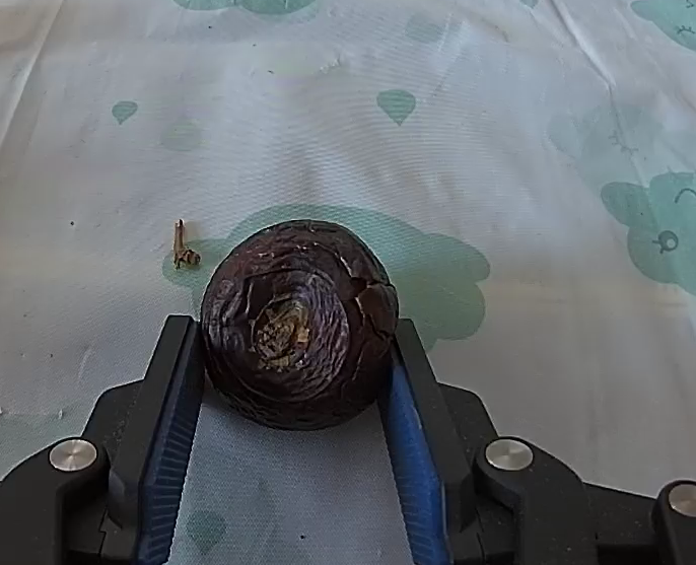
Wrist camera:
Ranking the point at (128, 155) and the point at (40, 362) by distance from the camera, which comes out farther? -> the point at (128, 155)
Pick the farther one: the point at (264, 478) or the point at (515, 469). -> the point at (264, 478)
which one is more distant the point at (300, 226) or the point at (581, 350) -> the point at (581, 350)
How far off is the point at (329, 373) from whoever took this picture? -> approx. 10.5 cm
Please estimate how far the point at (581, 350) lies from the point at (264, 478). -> approx. 7.4 cm
